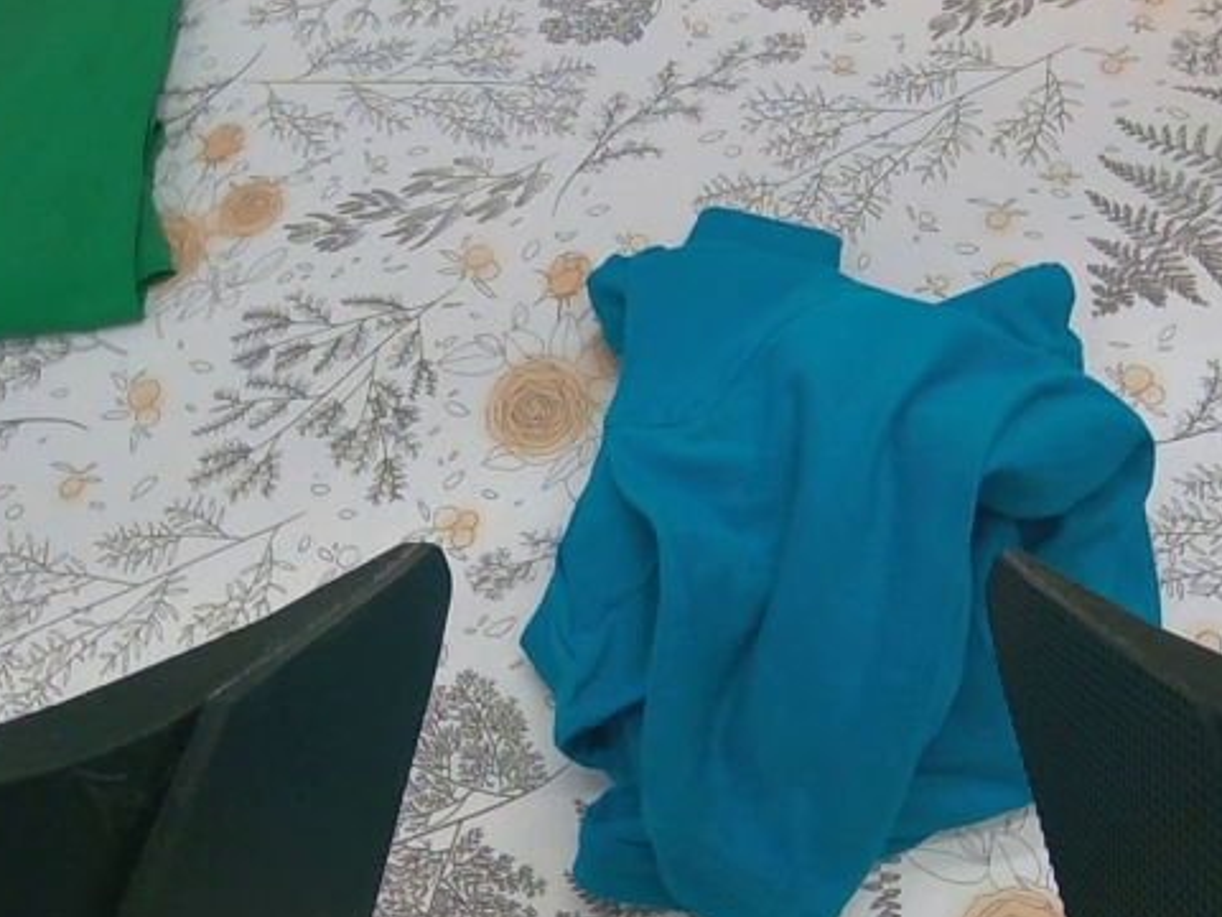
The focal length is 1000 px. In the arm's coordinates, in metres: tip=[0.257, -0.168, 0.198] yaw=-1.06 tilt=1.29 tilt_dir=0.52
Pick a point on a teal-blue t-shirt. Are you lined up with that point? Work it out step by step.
Teal-blue t-shirt: at (815, 569)
Spot straight below the gripper: (740, 702)
Offset right in the picture ≈ 0.020 m
Offset up in the picture ≈ 0.030 m
Picture right, in the arm's axes = (cos(yaw), sin(yaw)) = (cos(-1.06), sin(-1.06)) = (0.489, -0.872)
Picture up, in the arm's axes = (-sin(yaw), cos(yaw)) = (0.872, 0.489)
Move = offset right · picture right + offset up · picture up = 0.020 · (0.489, -0.872) + 0.030 · (0.872, 0.489) = (0.036, -0.003) m
Target = tip + move = (0.257, -0.168) + (0.036, -0.003) = (0.293, -0.171) m
Length of the move = √(0.036² + (-0.003)²) = 0.036 m
Lined up (within 0.02 m)? 0.036 ≥ 0.02, so no
